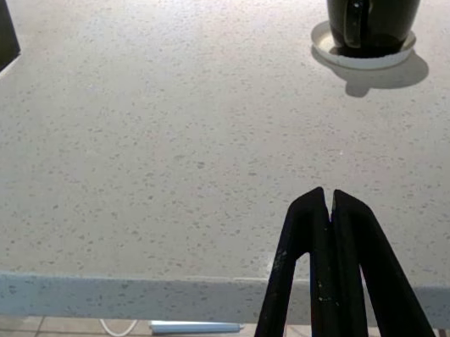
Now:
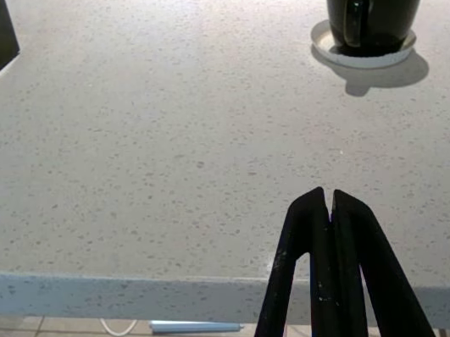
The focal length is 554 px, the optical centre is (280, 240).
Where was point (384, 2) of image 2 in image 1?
[384, 4]
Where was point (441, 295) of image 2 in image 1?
[441, 295]
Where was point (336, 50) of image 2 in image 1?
[336, 51]
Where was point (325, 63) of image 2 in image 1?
[326, 64]
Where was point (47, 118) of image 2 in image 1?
[47, 119]
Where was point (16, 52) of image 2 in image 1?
[17, 52]
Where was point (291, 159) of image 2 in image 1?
[291, 160]
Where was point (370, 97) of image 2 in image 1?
[370, 98]
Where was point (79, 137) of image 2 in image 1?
[79, 138]
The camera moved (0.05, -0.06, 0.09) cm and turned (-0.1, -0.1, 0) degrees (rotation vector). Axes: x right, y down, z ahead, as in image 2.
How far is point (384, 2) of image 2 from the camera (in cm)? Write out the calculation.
In image 1: (384, 4)
Lens distortion: small
Corrected for the turn = (384, 4) rotated by (0.1, 0.1, 0) degrees = (385, 3)
Disparity in x = 385 − 384 = 1 px, too small to triangulate
Depth ≈ 47.9 cm
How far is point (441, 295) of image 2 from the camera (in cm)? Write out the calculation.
In image 1: (441, 295)
Lens distortion: small
Corrected for the turn = (441, 295) rotated by (0.1, 0.1, 0) degrees = (442, 294)
Disparity in x = 442 − 441 = 1 px, too small to triangulate
Depth ≈ 32.1 cm
